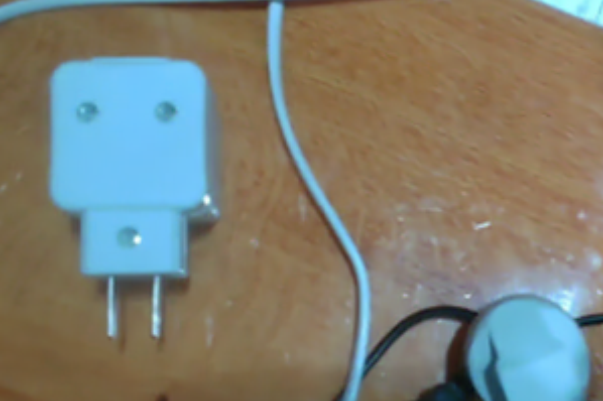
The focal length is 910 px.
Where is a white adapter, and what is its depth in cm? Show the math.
Location: (134, 105)
Opposite edges: (53, 198), (216, 198)
Apparent size = 216 - 53 = 163 px
Actual size ≈ 4.5 cm
Depth = focal length · actual size / apparent size = 910 · 4.5 / 163 = 25.1 cm
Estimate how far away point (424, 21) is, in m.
0.315
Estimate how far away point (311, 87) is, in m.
0.311
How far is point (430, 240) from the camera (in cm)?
30.3
